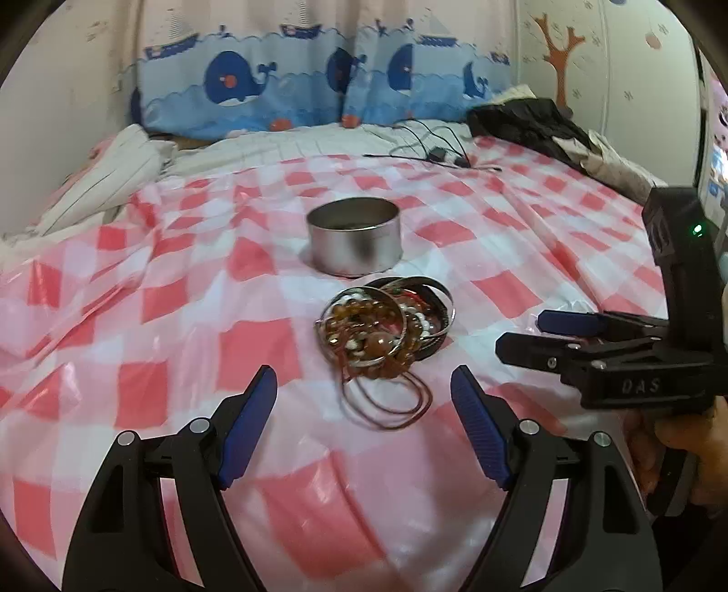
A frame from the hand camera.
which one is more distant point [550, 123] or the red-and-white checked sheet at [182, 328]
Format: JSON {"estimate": "point [550, 123]"}
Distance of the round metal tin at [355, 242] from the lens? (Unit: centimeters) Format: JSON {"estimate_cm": 25.0}
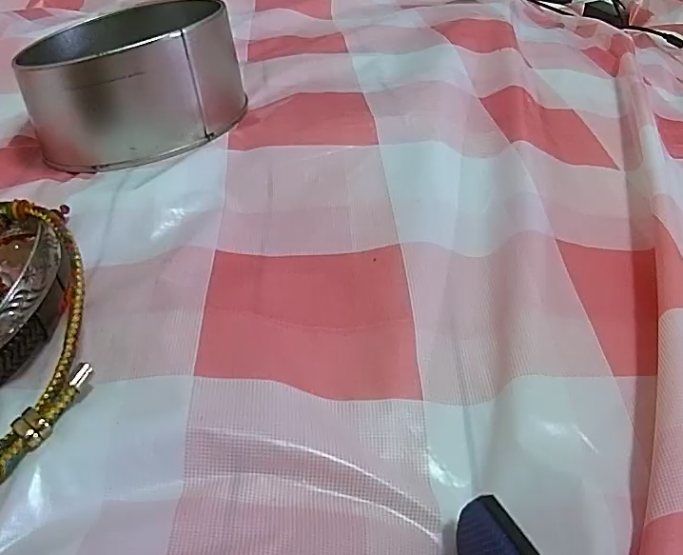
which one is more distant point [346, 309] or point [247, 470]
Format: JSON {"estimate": "point [346, 309]"}
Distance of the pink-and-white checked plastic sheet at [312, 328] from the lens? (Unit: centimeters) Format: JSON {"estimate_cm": 15.2}
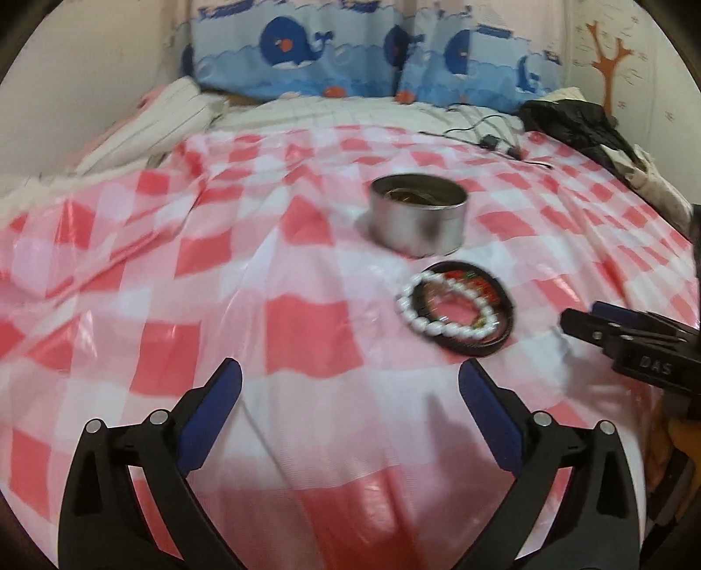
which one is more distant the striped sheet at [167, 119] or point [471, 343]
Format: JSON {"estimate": "striped sheet at [167, 119]"}
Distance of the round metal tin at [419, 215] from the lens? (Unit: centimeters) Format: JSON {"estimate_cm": 21.2}
